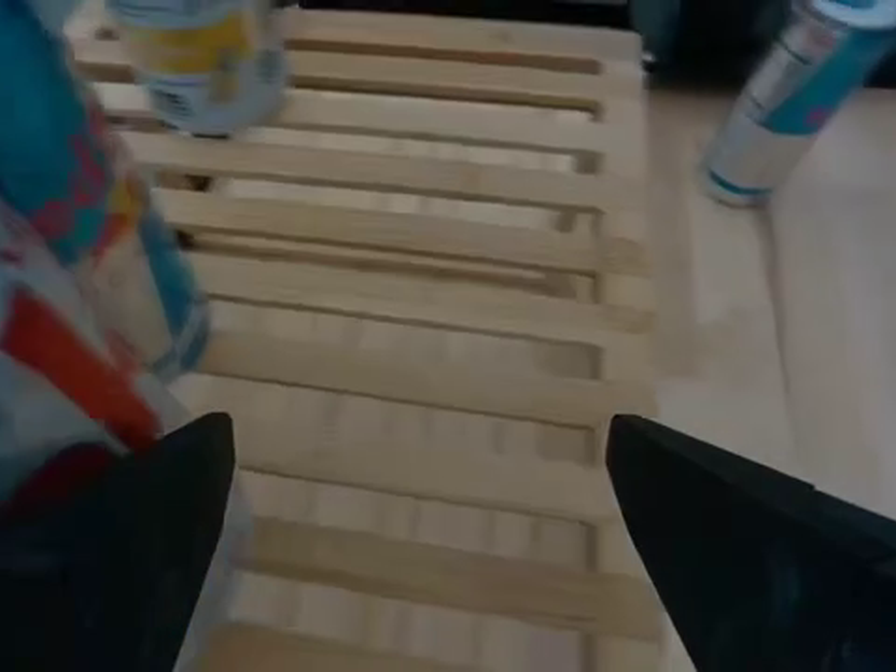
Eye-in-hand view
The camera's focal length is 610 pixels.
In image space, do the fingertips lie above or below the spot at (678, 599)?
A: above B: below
A: above
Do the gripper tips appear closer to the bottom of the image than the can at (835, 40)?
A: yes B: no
A: yes
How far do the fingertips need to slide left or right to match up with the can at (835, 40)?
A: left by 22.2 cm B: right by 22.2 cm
B: right by 22.2 cm
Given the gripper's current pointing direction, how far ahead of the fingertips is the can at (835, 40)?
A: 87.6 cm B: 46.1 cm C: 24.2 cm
C: 24.2 cm
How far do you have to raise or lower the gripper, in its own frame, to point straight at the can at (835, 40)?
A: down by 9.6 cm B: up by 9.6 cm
B: up by 9.6 cm
